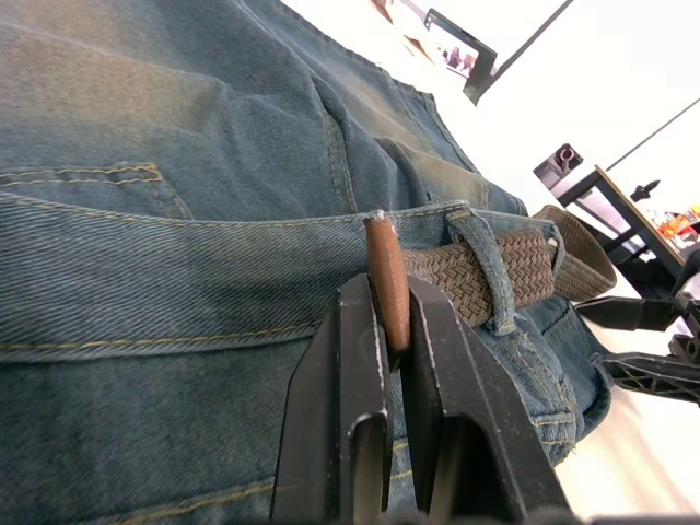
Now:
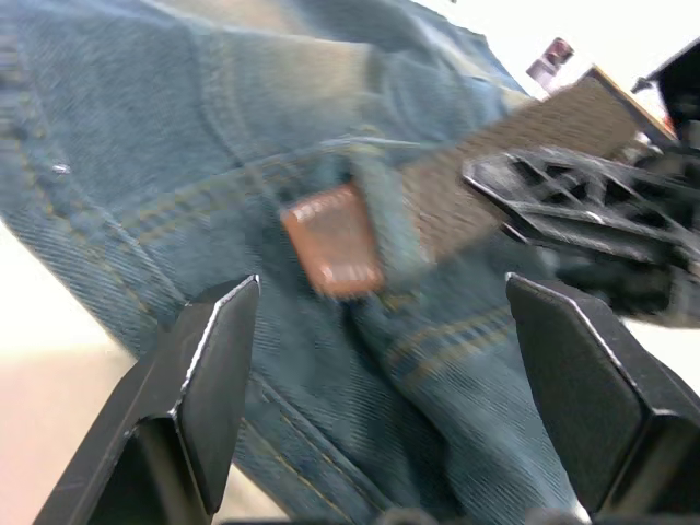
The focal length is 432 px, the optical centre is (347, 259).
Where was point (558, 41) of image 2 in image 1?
[567, 146]
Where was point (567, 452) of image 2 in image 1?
on the gripper
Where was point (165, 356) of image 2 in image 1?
on the gripper
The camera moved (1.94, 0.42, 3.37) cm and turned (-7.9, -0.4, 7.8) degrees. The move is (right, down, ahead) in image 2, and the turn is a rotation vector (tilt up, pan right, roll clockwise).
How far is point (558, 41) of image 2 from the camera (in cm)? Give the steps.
Match in image 1: (567, 146)
Lens distortion: small
Without the rotation = (567, 146) rotated by (7.9, 0.4, -7.8) degrees = (560, 48)
Shift in y = 48 - 41 = 7 px, too small to triangulate
Depth by eye: about 92.2 cm
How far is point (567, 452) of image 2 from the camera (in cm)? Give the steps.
Match in image 1: it moves with the camera, so can't triangulate
Depth by eye: about 7.4 cm
